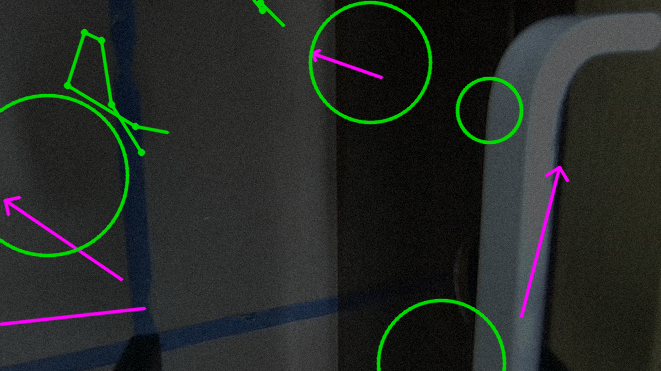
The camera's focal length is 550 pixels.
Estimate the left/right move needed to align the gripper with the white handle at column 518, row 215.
Looks like 1.7 inches right.
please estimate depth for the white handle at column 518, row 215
Close to 5.1 inches.
